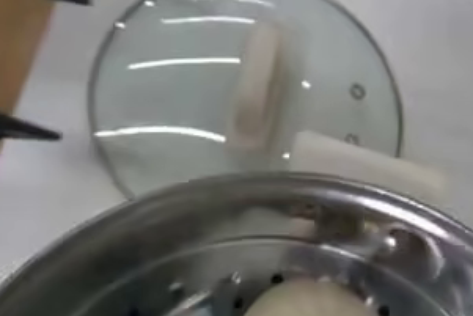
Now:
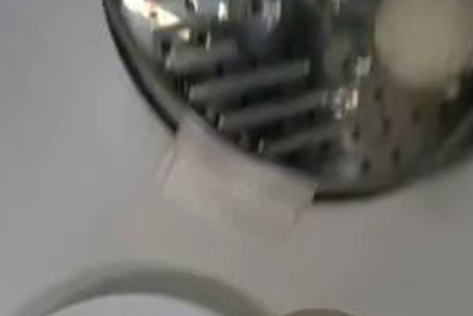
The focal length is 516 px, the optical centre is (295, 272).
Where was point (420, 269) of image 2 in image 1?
out of view
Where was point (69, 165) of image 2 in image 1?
out of view
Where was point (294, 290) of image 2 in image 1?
out of view
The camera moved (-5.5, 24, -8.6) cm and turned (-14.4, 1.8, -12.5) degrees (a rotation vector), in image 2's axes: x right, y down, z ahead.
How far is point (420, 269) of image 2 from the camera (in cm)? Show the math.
Same point in image 1: out of view, so can't triangulate
Depth ≈ 53.3 cm
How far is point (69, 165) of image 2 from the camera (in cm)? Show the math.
Same point in image 1: out of view, so can't triangulate
Depth ≈ 45.6 cm
